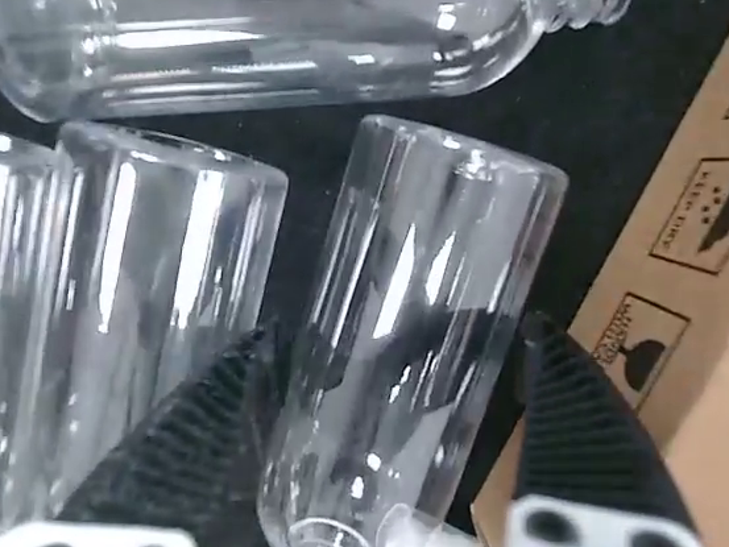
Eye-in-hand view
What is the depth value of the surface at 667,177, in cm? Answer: ~13.8 cm.
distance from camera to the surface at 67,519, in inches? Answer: ~3.2 in.
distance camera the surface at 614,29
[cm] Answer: ~13.5 cm.
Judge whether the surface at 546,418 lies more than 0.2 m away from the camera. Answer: Nope.
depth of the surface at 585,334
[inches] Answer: ~5.7 in.
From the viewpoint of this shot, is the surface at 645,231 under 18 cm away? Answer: Yep.
